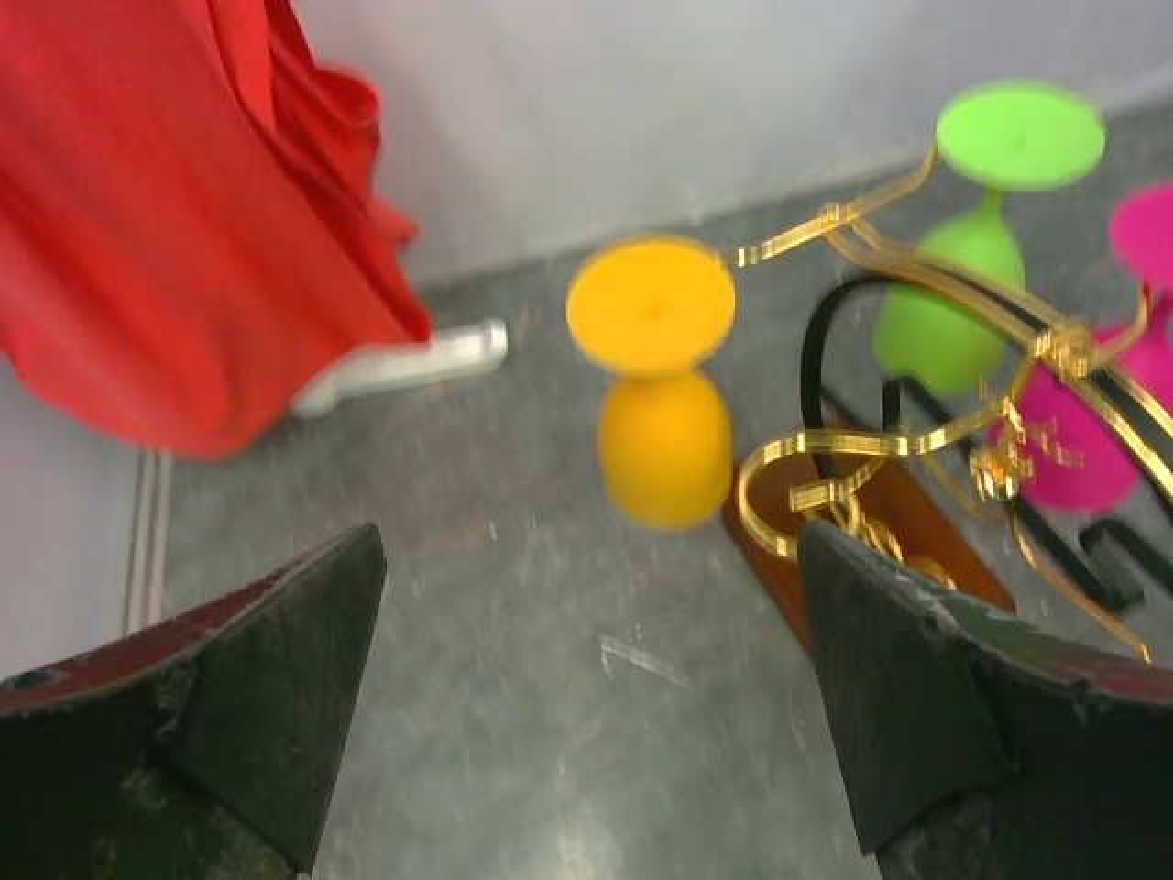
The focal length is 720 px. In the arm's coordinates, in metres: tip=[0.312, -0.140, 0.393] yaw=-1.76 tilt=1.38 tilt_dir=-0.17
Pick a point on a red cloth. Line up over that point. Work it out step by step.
Red cloth: pixel (165, 220)
Where the gripper would land: (664, 734)
Gap right in the picture: about -0.261 m
Gap up in the picture: about 0.252 m
Picture right, in the arm's axes = (cos(yaw), sin(yaw)) = (cos(-1.76), sin(-1.76)) = (-0.188, -0.982)
Picture up, in the arm's axes = (-sin(yaw), cos(yaw)) = (0.982, -0.188)
Move = gap right * picture right + gap up * picture up = -0.261 * (-0.188, -0.982) + 0.252 * (0.982, -0.188) = (0.297, 0.209) m
Goal = tip + move = (0.312, -0.140) + (0.297, 0.209) = (0.609, 0.069) m
Length of the move = sqrt(0.297^2 + 0.209^2) = 0.363 m
Lined up already (within 0.02 m)? 0.363 >= 0.02, so no
